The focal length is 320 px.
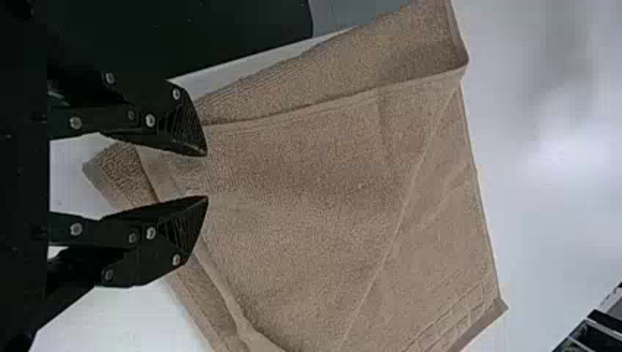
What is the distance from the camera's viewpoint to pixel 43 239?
0.10 meters

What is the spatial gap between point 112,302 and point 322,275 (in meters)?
0.17

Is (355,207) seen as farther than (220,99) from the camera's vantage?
Yes

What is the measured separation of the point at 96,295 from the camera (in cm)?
22.3

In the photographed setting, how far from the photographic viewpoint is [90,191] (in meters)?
0.21

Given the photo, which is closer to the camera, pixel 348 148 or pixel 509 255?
pixel 348 148

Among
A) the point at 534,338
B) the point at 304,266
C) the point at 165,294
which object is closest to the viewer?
the point at 165,294

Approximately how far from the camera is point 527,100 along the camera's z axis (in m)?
0.40

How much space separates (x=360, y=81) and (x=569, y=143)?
14.94 inches

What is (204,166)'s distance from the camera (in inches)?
9.30

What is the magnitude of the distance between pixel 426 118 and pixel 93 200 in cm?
29.6

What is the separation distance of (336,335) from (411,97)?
0.817ft

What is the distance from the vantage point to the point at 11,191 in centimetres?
9.9

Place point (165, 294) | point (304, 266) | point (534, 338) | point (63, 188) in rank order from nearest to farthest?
point (63, 188) → point (165, 294) → point (304, 266) → point (534, 338)

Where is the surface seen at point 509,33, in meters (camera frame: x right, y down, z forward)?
(0.223, -0.163, 0.362)

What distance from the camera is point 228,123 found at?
0.24 meters

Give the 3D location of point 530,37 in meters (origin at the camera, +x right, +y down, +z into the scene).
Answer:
(0.259, -0.166, 0.380)

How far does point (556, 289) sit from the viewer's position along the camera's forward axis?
524 mm

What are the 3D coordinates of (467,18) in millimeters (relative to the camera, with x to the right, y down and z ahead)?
(158, -164, 331)

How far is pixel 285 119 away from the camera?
0.848 feet

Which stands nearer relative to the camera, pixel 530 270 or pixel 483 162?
pixel 483 162

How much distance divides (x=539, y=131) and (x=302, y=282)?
37.2cm

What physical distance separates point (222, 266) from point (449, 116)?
27.2 centimetres
